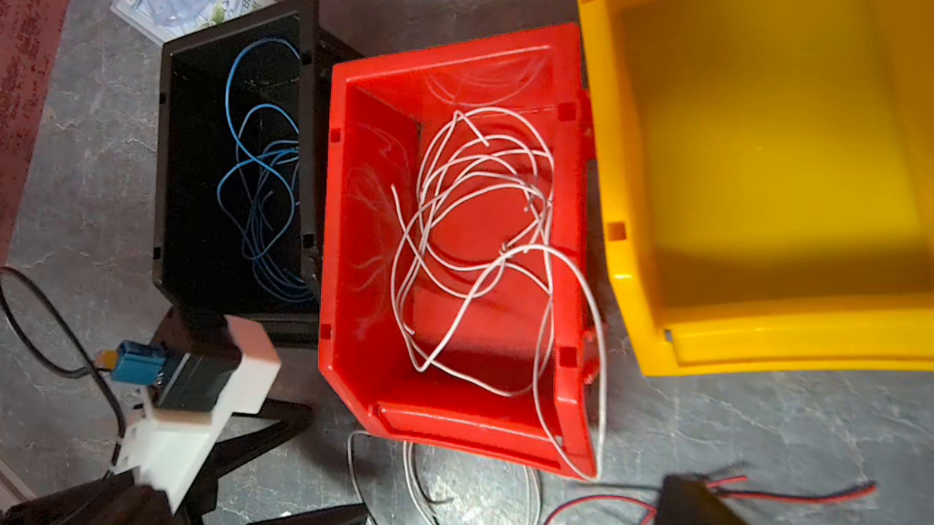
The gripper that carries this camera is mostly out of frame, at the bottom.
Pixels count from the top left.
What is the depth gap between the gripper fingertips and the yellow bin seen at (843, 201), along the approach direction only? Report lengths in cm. 14.3 cm
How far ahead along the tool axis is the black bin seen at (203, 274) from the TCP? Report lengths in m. 0.222 m
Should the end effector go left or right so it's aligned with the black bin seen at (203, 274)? Left
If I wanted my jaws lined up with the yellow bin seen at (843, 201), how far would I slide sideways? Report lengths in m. Right: 0.185 m
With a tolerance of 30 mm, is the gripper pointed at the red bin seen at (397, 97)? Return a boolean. True
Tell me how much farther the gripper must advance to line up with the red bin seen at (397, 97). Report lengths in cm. 21.5 cm
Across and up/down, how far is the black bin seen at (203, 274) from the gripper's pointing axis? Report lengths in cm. Left: 13.1 cm, then down: 9.5 cm
